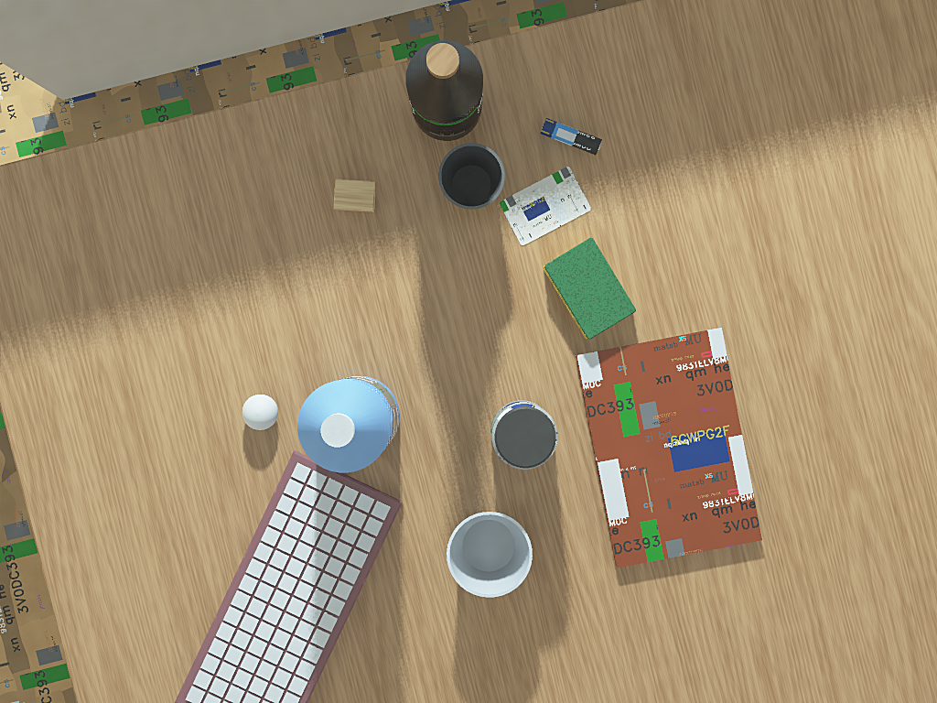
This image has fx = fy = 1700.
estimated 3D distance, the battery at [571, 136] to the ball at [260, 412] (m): 0.44
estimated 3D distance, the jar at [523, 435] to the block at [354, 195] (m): 0.33
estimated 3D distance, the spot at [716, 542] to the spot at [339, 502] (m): 0.41
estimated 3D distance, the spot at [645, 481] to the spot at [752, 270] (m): 0.26
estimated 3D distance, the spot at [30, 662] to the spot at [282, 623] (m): 0.99
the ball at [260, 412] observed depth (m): 1.81
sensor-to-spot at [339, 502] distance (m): 1.83
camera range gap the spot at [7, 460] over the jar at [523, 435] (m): 0.95
